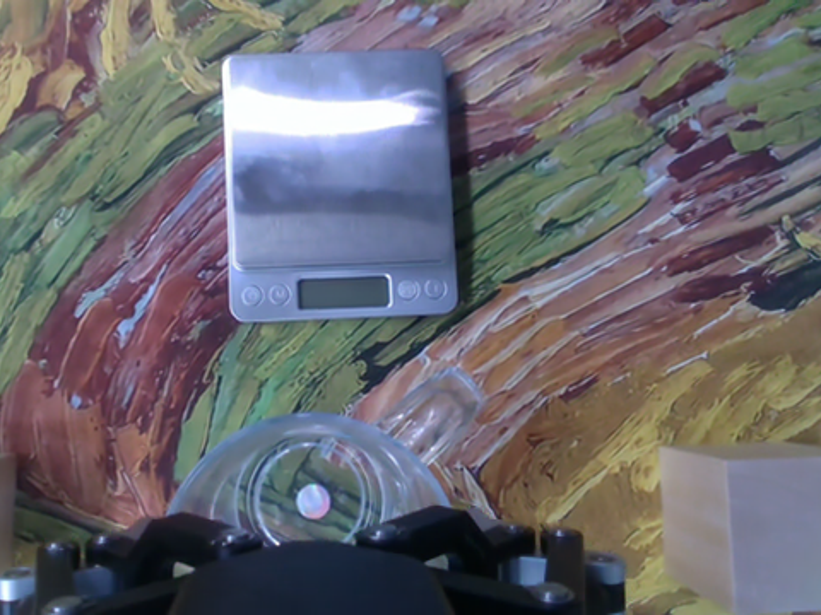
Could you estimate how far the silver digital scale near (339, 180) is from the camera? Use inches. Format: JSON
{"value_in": 14.1}
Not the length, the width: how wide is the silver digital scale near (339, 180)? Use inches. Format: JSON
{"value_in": 4.1}
